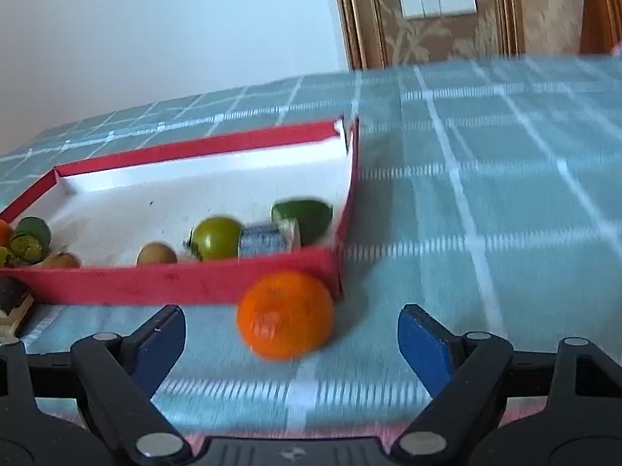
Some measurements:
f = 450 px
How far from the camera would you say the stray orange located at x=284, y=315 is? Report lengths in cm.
19.1 cm
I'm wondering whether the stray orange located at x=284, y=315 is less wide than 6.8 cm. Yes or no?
yes
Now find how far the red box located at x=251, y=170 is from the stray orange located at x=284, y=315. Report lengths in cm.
22.7 cm
